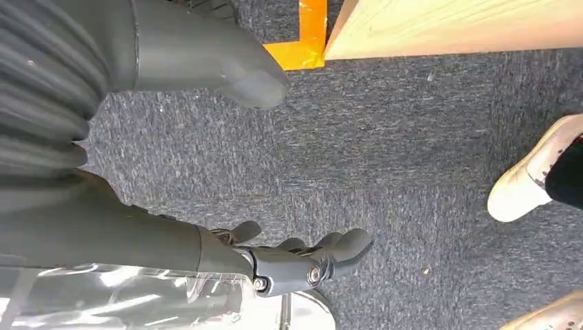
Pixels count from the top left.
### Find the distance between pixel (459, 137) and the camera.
Close to 721 mm.

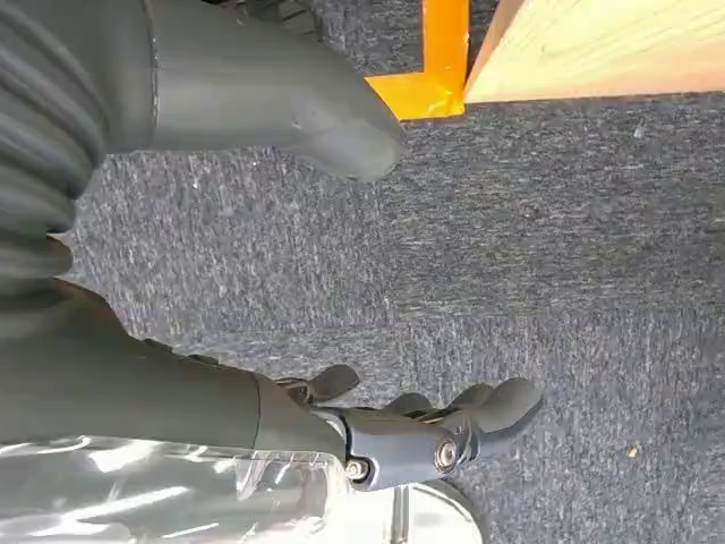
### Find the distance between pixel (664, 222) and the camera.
Close to 678 mm.

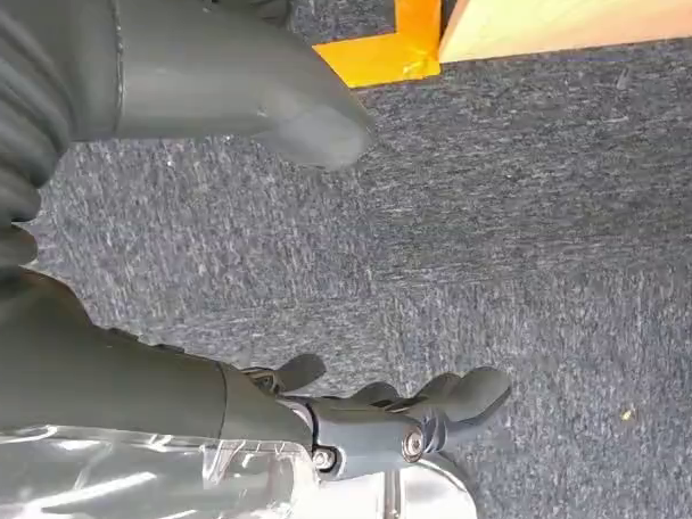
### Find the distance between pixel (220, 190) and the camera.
Close to 751 mm.

